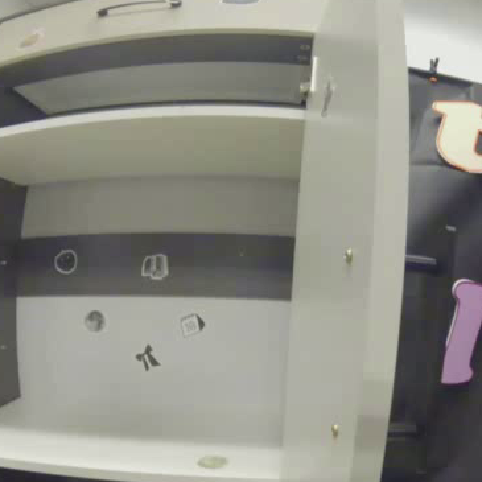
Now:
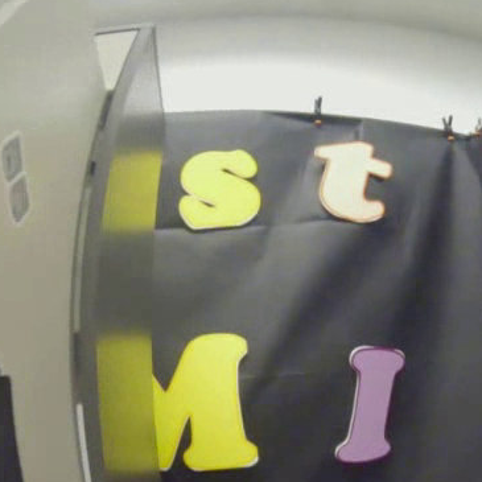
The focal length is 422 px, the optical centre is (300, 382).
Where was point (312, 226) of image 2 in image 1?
[427, 169]
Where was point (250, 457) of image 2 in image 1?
hidden
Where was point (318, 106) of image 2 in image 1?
[435, 66]
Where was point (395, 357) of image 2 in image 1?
out of view
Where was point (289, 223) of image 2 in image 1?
[408, 164]
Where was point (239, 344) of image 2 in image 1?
hidden
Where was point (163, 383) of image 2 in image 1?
hidden
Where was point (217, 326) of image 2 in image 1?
hidden
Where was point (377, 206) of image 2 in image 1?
out of view
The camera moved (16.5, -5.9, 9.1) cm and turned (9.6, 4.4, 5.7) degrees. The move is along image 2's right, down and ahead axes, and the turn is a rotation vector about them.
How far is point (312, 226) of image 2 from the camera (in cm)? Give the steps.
In image 1: (427, 169)
Lens distortion: too large to triangulate
Depth ≈ 91.5 cm
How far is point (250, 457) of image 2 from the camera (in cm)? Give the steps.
In image 1: hidden, so can't triangulate
Depth ≈ 90.2 cm
